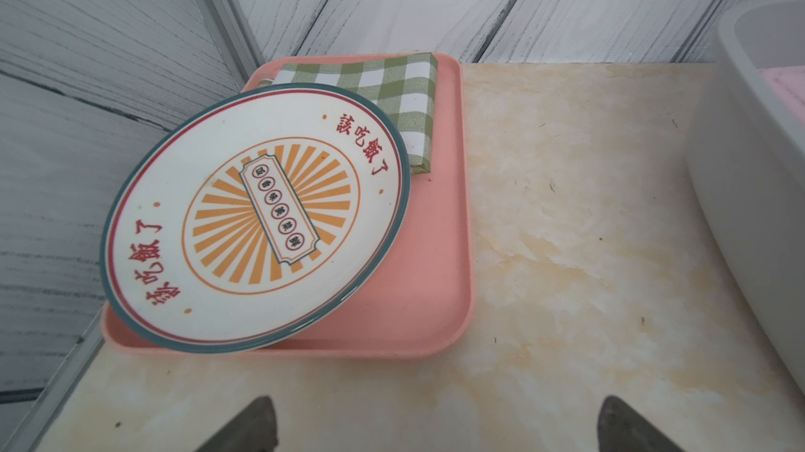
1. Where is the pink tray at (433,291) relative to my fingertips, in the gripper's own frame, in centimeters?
Right by 0.6 centimeters; down by 4.0 centimeters; forward by 9.8 centimeters.
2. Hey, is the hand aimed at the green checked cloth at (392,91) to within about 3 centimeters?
No.
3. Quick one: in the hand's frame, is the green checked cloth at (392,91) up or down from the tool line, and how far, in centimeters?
Up by 5.2 centimeters.
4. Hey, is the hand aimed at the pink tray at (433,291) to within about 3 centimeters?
No.
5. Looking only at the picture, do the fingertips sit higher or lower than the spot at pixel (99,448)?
Higher.
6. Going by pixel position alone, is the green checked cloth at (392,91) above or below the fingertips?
Above.
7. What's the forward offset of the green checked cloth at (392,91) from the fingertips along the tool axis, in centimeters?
Approximately 25.8 centimeters.
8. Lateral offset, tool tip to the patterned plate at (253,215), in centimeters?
Left by 12.1 centimeters.
